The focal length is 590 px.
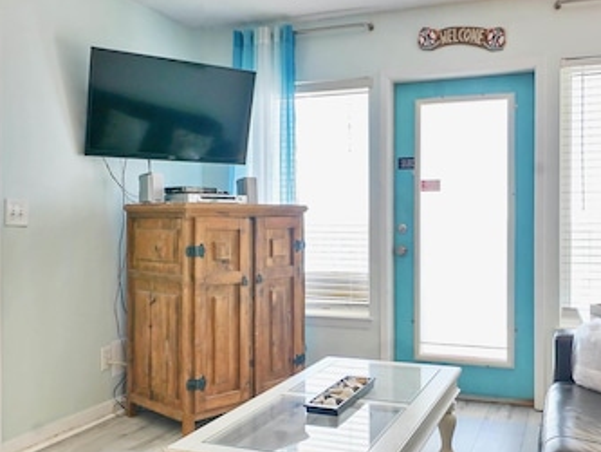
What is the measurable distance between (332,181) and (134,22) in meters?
1.61

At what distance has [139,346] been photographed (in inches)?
136

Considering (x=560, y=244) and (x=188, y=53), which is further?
(x=188, y=53)

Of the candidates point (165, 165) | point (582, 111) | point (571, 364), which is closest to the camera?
point (571, 364)

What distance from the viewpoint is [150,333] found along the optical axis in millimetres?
3375

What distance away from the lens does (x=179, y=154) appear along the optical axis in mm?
3598

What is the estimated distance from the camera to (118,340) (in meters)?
3.67

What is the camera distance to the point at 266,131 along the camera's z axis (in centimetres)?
401

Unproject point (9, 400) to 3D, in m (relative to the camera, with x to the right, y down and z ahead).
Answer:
(-1.39, 0.84, 2.98)

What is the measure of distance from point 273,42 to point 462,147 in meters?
1.46

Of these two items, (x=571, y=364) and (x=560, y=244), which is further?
(x=560, y=244)

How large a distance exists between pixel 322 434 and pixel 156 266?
5.87 feet

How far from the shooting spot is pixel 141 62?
3.40m

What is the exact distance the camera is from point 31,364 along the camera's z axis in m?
3.10

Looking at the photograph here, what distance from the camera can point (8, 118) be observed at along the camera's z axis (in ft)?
9.81

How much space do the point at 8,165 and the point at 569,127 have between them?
121 inches

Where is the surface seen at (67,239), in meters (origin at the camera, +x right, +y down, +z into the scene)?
(-1.26, 0.07, 3.34)

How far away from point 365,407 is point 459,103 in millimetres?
2321

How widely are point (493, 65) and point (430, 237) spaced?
1145 mm

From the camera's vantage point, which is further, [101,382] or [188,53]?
[188,53]

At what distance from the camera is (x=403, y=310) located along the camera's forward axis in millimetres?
3877

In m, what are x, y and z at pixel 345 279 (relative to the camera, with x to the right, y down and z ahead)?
(0.31, 0.36, 3.99)

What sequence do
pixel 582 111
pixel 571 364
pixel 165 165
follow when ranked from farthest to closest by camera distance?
pixel 165 165 → pixel 582 111 → pixel 571 364
